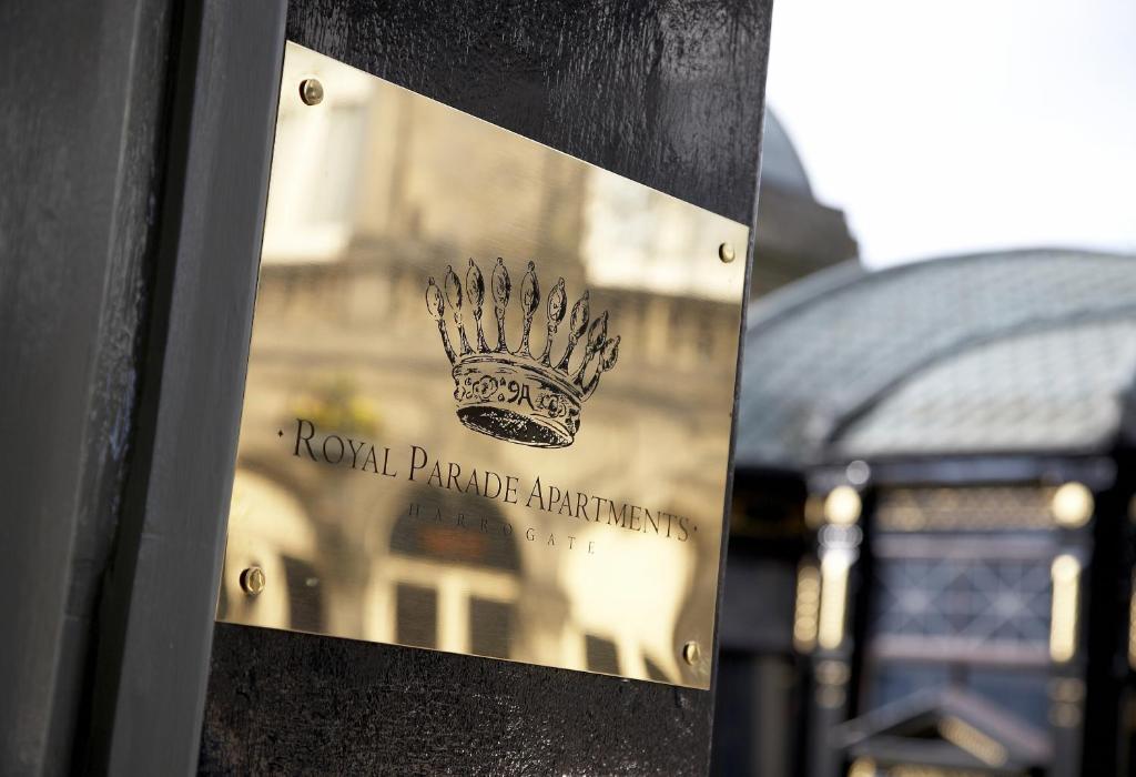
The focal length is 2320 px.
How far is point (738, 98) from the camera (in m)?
1.485
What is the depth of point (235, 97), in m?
1.161
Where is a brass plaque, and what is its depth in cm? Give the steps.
Location: (480, 393)
Edges: (326, 57), (599, 670)
Size in the image = sqrt((599 - 326)**2 + (670 - 57)**2) = 671 px
Physical size ~ 37.0 cm
Distance from the camera = focal length * physical size / size in the image = 2320 * 37.0 / 671 = 127.9 cm
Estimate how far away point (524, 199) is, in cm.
132.1
